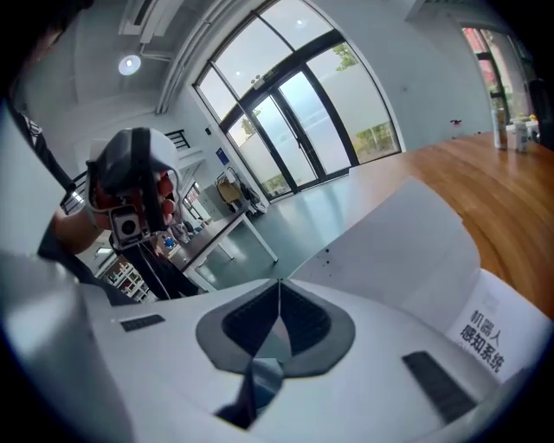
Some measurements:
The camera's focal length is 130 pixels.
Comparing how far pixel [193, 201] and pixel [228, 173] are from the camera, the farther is pixel [193, 201].
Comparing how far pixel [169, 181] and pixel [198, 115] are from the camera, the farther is pixel [198, 115].
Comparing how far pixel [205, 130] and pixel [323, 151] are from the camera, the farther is pixel [205, 130].
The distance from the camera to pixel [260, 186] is 387 centimeters.
